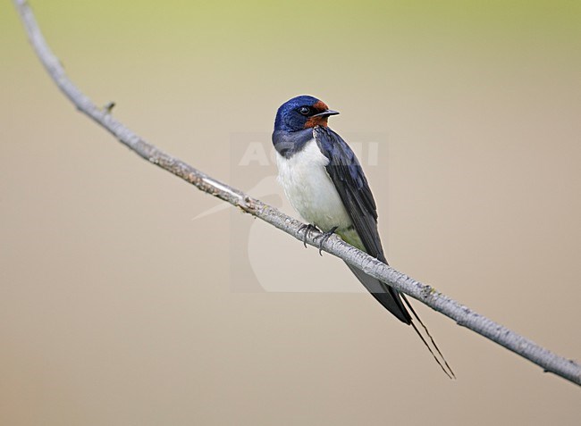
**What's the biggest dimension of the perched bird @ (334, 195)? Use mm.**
approx. 170 mm

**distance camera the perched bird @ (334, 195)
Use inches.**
approx. 20.5 in

